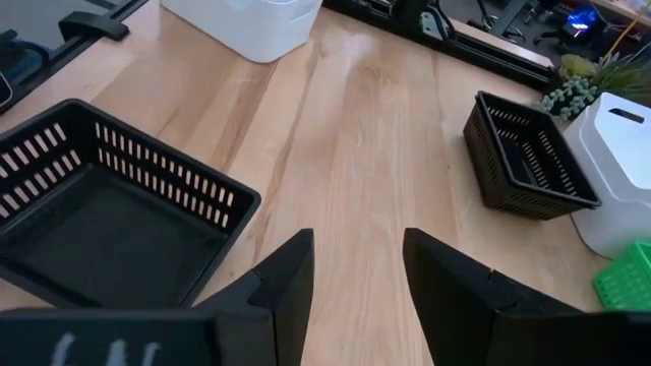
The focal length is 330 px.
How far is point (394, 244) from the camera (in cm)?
29.6
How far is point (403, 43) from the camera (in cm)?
55.4
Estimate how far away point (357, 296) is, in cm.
25.5
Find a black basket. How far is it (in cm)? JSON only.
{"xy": [516, 128], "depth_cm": 43.6}
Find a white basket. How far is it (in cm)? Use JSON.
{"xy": [608, 138], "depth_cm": 38.1}
